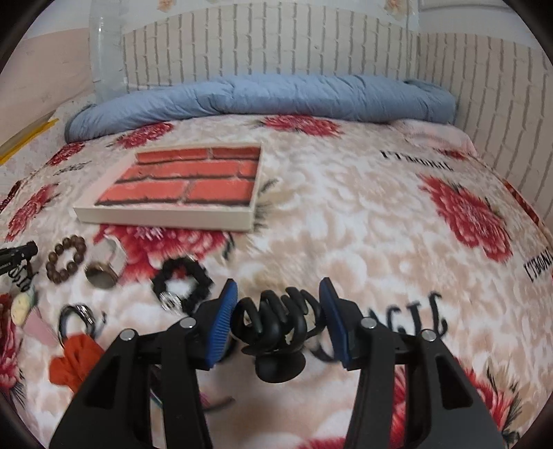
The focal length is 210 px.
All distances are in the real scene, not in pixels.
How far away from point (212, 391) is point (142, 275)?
154 mm

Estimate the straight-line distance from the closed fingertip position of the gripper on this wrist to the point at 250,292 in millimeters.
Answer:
90

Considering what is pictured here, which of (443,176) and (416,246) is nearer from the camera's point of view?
(416,246)

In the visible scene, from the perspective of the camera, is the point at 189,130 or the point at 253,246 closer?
the point at 253,246

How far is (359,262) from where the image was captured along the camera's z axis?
23.1 centimetres

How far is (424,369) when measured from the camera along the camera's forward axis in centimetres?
4.4

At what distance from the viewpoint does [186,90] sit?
0.691m

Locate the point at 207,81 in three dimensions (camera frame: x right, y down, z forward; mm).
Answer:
(-310, -648, 751)

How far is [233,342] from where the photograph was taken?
0.535 ft

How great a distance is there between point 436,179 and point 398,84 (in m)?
0.573

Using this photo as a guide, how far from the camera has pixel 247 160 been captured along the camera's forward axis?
42.3 centimetres

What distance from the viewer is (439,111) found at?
604 millimetres

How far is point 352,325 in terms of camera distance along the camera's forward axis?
7.4 cm

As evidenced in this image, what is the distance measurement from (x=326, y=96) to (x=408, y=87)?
0.392 metres

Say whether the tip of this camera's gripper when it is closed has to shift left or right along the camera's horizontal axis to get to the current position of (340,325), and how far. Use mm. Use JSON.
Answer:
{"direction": "right", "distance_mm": 24}

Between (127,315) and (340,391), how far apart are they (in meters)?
0.217

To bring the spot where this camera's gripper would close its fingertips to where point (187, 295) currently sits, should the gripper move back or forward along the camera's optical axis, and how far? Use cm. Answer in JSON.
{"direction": "forward", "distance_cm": 6.1}

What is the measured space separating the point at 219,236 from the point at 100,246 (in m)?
0.178

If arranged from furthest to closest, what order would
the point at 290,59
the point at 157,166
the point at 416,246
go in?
the point at 290,59, the point at 157,166, the point at 416,246

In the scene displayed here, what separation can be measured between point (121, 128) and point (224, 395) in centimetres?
105.2

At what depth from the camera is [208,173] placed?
1.254ft

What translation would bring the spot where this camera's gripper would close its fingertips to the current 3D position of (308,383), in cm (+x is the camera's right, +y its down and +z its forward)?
(2.4, 9.0, 0.7)

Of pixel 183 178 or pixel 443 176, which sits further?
pixel 443 176

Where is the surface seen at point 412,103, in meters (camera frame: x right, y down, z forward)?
(0.546, -0.495, 0.622)

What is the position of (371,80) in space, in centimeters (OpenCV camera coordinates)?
(40.1, -62.2, 68.4)

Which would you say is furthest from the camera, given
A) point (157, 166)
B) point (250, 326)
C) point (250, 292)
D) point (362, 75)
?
point (362, 75)

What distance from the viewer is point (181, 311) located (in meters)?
0.185
